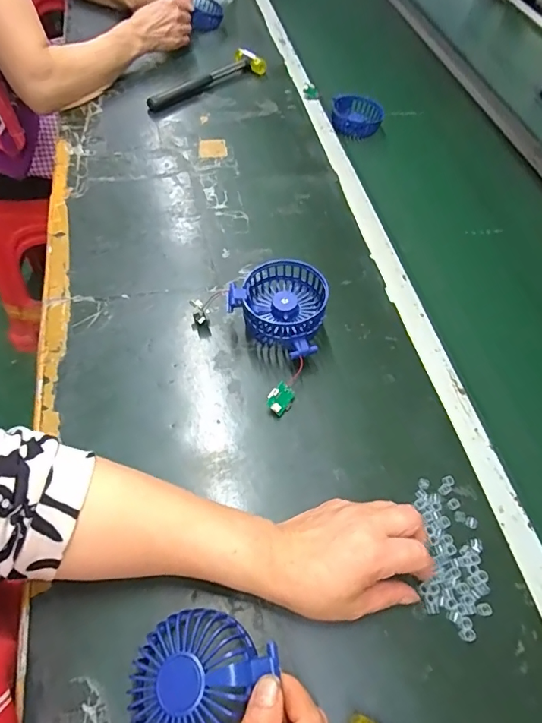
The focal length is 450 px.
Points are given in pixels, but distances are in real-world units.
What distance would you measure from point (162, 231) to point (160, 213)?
0.034 metres

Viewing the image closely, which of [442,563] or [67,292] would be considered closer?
[442,563]

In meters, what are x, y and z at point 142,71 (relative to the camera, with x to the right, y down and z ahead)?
(-0.221, -0.498, 0.777)

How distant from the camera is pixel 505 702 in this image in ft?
1.100

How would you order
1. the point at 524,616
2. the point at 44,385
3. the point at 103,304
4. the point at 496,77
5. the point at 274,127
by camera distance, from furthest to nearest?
1. the point at 496,77
2. the point at 274,127
3. the point at 103,304
4. the point at 44,385
5. the point at 524,616

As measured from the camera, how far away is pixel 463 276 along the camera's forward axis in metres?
0.795

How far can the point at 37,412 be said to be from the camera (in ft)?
1.429

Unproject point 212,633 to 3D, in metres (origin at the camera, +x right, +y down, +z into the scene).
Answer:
(-0.041, 0.192, 0.319)

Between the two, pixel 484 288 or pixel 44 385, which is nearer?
pixel 44 385

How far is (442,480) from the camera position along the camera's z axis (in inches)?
16.64

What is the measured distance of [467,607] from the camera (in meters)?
0.366

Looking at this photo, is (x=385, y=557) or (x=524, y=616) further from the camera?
(x=524, y=616)

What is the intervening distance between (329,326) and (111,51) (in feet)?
1.955

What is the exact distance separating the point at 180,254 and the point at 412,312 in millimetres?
293

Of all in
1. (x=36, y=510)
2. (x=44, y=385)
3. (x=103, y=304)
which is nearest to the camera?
(x=36, y=510)

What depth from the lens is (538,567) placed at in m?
0.396

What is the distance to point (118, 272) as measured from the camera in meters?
0.540

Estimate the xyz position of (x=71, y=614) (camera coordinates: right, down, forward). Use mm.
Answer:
(-157, 199, 357)

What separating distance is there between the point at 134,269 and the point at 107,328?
89mm

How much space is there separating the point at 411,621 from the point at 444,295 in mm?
593

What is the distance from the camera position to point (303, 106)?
754 millimetres

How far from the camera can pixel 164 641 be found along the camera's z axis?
320 millimetres

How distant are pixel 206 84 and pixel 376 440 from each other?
65.9cm
